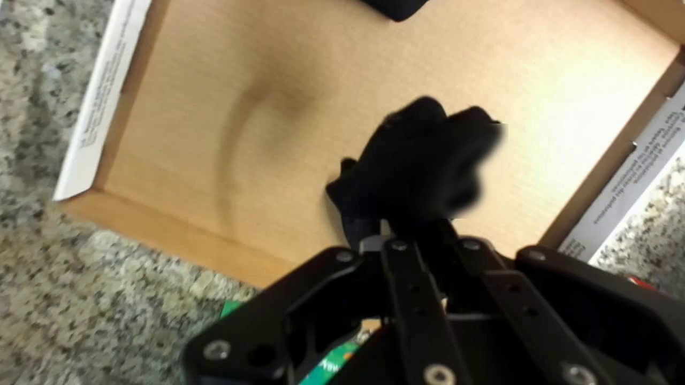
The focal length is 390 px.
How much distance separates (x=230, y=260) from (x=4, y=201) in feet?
0.60

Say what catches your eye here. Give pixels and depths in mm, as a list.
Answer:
- black sock (406, 166): 139 mm

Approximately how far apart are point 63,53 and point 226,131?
0.401 ft

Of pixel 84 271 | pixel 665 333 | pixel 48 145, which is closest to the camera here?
pixel 665 333

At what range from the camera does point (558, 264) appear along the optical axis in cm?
11.6

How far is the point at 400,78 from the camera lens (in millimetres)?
304

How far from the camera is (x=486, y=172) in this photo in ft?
1.11

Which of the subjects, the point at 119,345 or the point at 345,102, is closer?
the point at 345,102

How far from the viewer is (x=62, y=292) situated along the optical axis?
0.35 m

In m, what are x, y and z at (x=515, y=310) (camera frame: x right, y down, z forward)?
(0.039, 0.027, 0.090)

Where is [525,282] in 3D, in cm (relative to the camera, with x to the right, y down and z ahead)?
(4.6, 2.3, 10.1)

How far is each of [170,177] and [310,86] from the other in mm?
133

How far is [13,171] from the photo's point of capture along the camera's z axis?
305mm

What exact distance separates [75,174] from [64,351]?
0.20 metres

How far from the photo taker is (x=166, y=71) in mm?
288

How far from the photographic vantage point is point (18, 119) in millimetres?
292

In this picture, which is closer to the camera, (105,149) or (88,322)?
(105,149)

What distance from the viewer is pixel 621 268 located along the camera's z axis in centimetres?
39.4
